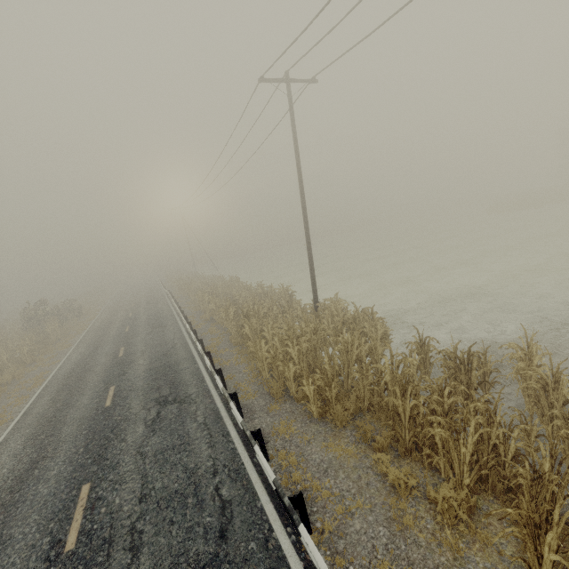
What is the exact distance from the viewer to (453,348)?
24.6 ft

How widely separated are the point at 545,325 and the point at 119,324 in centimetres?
2721

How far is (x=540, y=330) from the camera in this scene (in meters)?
10.5

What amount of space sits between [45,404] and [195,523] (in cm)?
1089

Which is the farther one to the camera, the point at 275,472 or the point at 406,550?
the point at 275,472

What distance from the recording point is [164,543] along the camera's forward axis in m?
5.26

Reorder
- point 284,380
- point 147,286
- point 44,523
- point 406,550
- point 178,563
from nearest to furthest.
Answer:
point 406,550 < point 178,563 < point 44,523 < point 284,380 < point 147,286

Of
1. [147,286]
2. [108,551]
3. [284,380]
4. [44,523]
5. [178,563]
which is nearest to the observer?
[178,563]

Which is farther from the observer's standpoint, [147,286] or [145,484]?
[147,286]

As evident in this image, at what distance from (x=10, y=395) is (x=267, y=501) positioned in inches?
653

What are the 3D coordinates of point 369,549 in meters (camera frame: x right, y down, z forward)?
(1.40, 4.38, 4.69)

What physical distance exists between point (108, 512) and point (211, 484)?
2235 millimetres

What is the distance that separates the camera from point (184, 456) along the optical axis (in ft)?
24.2

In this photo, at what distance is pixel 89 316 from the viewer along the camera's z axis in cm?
3288

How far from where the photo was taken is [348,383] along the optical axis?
922cm

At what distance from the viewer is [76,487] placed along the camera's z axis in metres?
7.05

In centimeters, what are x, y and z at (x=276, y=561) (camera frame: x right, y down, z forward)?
(-14, 454, 466)
